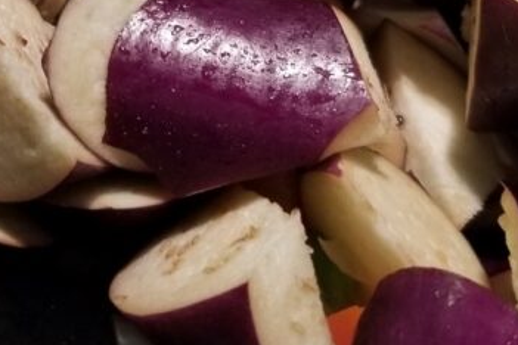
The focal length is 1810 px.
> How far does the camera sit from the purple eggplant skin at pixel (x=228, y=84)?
25 centimeters
